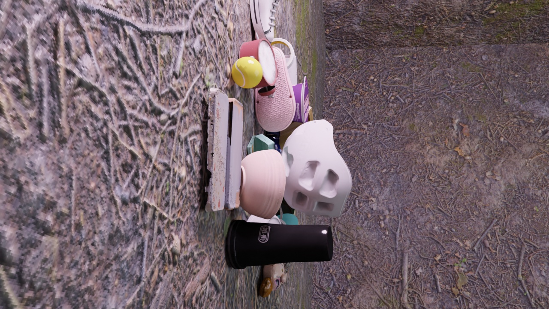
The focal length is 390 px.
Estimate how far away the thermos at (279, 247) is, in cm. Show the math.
Edges: (225, 244), (333, 244)
Physical span across the view ≈ 22.9 cm
Span in the image = 333 − 225 = 108 px
Distance = focal length × physical span ÷ span in the image = 390 × 22.9 ÷ 108 = 82.7 cm
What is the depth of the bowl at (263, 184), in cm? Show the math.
Edges: (266, 149), (264, 218)
Physical span across the view ≈ 14.7 cm
Span in the image = √((266 − 264)² + (218 − 149)²) = 69 px
Distance = focal length × physical span ÷ span in the image = 390 × 14.7 ÷ 69 = 83.1 cm
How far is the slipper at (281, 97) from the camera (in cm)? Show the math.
Edges: (274, 46), (274, 132)
Physical span across the view ≈ 22.4 cm
Span in the image = 132 − 46 = 86 px
Distance = focal length × physical span ÷ span in the image = 390 × 22.4 ÷ 86 = 101.6 cm
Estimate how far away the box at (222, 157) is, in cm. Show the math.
Edges: (220, 89), (217, 211)
Physical span across the view ≈ 22.6 cm
Span in the image = √((220 − 217)² + (211 − 89)²) = 122 px
Distance = focal length × physical span ÷ span in the image = 390 × 22.6 ÷ 122 = 72.2 cm
